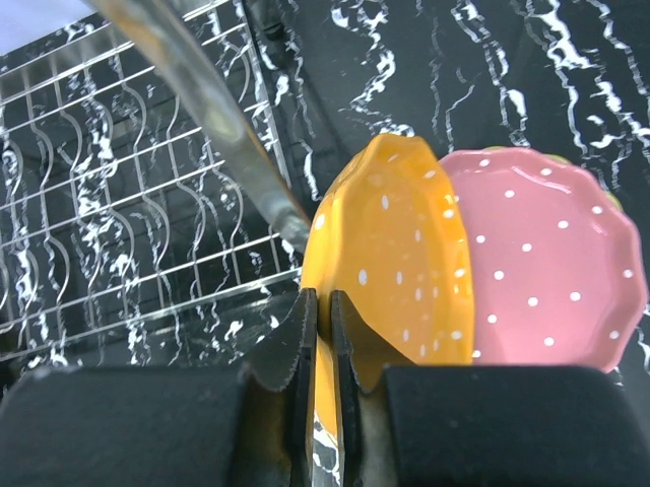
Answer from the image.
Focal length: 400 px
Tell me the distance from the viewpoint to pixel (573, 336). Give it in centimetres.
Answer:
Close to 29.3 centimetres.
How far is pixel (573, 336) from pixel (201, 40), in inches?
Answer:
Looks like 18.3 inches.
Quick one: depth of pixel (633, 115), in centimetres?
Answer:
32.8 centimetres or so.
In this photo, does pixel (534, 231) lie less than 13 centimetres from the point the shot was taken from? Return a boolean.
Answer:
False
